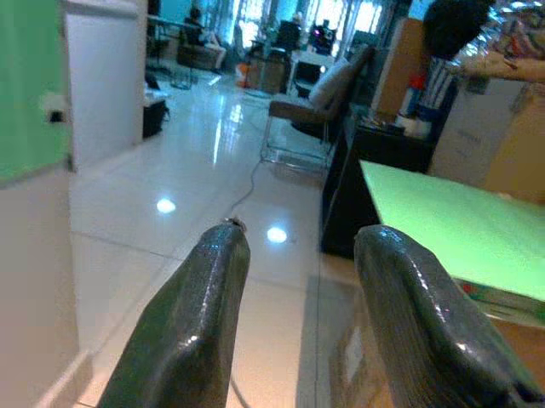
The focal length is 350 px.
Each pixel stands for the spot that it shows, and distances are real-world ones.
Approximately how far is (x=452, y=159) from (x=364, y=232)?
1.01 metres

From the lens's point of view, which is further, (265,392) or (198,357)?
(265,392)

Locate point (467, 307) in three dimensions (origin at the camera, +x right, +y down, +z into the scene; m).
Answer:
(0.036, 0.019, 0.064)

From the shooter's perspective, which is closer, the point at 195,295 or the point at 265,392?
the point at 195,295

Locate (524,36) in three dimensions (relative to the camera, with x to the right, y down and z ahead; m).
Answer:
(0.596, -0.404, 0.829)

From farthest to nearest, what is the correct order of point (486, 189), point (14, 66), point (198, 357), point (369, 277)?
1. point (486, 189)
2. point (14, 66)
3. point (369, 277)
4. point (198, 357)

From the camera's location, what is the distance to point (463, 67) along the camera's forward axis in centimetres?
96.9

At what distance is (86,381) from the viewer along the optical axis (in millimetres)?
750

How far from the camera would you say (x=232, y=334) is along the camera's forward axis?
0.07 m

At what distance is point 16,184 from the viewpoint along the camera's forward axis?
443mm

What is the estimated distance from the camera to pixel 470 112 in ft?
3.09

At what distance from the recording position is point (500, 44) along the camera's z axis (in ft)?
2.87

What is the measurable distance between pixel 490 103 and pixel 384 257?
0.96 metres

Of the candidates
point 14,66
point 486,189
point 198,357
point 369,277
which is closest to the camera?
point 198,357

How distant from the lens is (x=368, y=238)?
0.09 metres

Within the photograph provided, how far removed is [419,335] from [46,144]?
54.2cm

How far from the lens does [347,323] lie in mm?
1081

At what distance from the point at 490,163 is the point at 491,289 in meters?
0.52

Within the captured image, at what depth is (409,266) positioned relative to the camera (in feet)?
0.24

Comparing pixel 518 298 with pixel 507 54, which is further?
pixel 507 54

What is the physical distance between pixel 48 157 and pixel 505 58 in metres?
1.01

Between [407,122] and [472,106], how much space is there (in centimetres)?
28.9

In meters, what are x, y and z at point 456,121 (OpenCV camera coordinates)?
(0.530, -0.242, 1.012)
